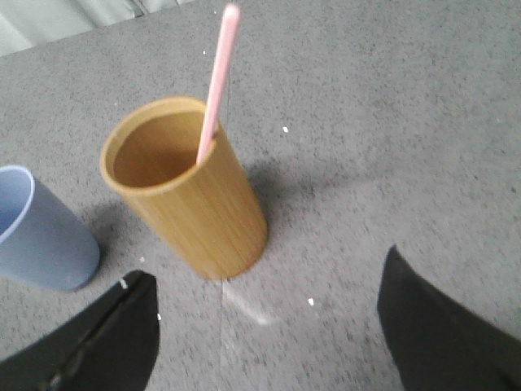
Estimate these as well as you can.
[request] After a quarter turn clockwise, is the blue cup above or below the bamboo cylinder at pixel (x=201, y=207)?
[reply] Above.
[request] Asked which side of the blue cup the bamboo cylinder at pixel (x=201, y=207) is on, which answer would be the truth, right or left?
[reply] Right.
